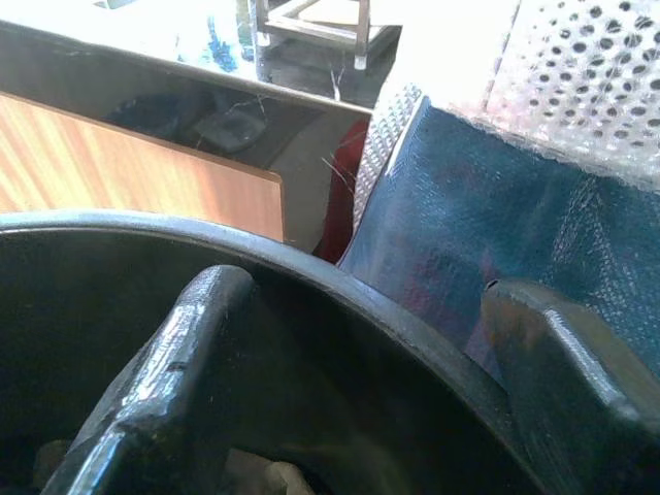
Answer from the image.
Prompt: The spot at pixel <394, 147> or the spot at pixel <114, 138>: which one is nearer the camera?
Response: Between the spot at pixel <394, 147> and the spot at pixel <114, 138>, the one closer to the camera is the spot at pixel <394, 147>.

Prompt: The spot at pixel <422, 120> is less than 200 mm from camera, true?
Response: No.

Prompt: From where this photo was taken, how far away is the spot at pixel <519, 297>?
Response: The camera's distance to the spot at pixel <519, 297> comes out to 86 mm.

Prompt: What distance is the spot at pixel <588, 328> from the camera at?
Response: From the viewpoint of this photo, the spot at pixel <588, 328> is 69 mm away.

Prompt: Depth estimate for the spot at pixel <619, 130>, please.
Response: From the lens, the spot at pixel <619, 130> is about 164 mm away.

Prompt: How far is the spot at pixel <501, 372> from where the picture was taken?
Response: The range from the camera to the spot at pixel <501, 372> is 94 mm.

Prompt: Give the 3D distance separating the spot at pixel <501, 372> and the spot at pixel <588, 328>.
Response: As the crow flies, the spot at pixel <501, 372> to the spot at pixel <588, 328> is 29 mm.

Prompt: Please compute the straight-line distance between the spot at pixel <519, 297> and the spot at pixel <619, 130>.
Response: Measured point to point, the spot at pixel <519, 297> and the spot at pixel <619, 130> are 121 mm apart.

